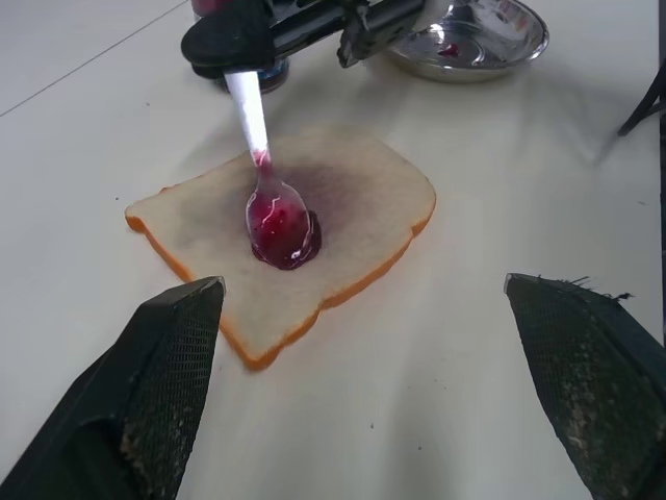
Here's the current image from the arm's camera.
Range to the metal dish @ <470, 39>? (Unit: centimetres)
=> 32.5
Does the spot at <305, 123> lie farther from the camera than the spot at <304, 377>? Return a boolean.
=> true
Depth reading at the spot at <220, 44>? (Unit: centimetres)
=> 16.9
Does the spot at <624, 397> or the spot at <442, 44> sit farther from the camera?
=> spot at <442, 44>
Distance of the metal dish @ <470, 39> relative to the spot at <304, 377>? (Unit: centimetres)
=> 30.1
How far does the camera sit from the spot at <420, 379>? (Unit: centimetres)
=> 16.1
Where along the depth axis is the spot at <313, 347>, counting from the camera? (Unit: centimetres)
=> 16.8
